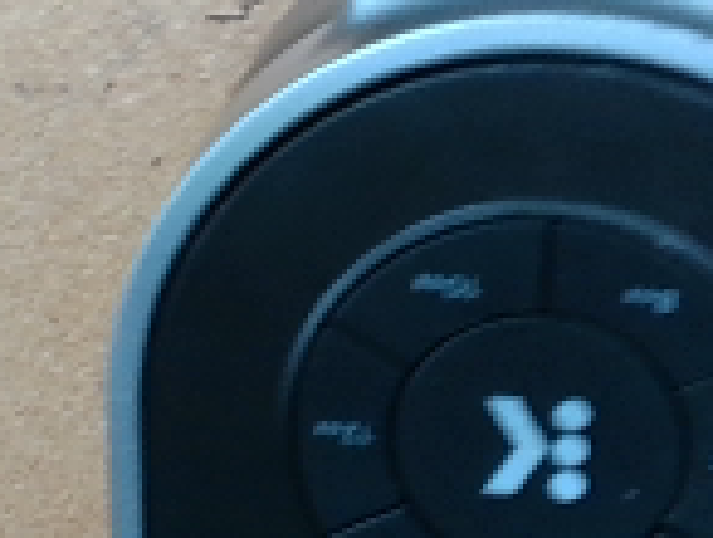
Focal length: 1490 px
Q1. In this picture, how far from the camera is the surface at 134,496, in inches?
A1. 8.5 inches

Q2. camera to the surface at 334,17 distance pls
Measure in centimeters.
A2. 21.1 centimeters

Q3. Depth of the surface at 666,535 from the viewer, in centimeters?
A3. 21.1 centimeters

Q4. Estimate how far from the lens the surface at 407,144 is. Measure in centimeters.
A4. 19.6 centimeters

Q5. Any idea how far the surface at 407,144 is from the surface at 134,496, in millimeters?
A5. 66 millimeters

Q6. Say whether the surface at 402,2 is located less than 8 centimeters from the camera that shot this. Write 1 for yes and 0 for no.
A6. 0

